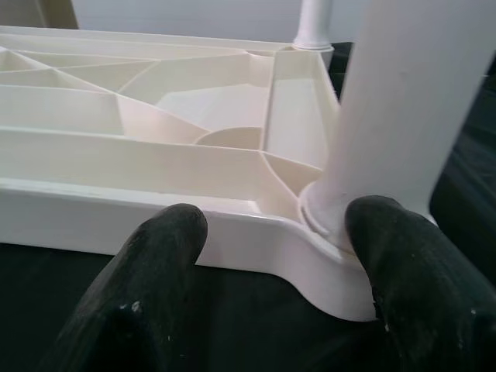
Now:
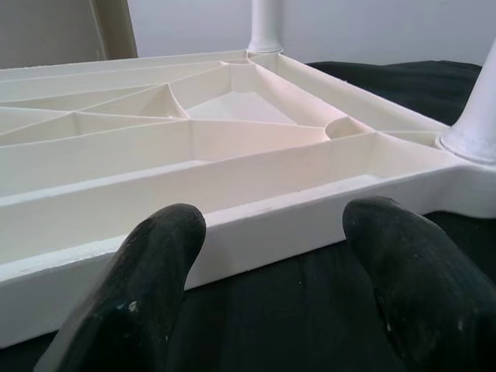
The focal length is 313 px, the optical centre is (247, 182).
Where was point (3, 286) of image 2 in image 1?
out of view
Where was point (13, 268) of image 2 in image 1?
out of view
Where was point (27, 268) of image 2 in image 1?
out of view
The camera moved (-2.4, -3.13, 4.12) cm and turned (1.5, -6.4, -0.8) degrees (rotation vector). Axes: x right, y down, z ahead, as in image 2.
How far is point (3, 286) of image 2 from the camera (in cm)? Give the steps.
Same point in image 1: out of view, so can't triangulate
Estimated depth ≈ 10.0 cm
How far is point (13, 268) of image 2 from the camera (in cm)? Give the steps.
Same point in image 1: out of view, so can't triangulate
Estimated depth ≈ 10.2 cm
